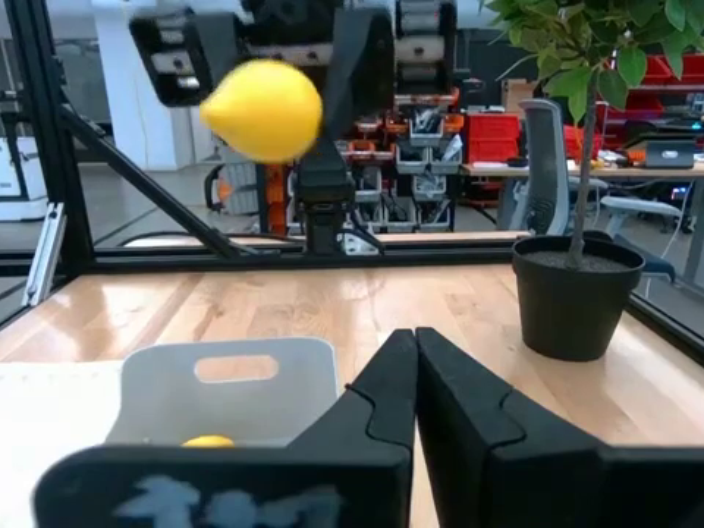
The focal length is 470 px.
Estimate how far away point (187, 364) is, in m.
0.338
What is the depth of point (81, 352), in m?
0.480
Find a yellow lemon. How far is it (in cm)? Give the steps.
Pixel: (261, 110)
Opposite edges: (226, 76), (310, 146)
Span in pixels = √((310 - 226)² + (146 - 76)²) = 109 px
Physical span ≈ 4.6 cm
Distance = focal length × physical span / span in pixels = 470 × 4.6 / 109 = 19.8 cm
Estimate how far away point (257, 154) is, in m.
0.215
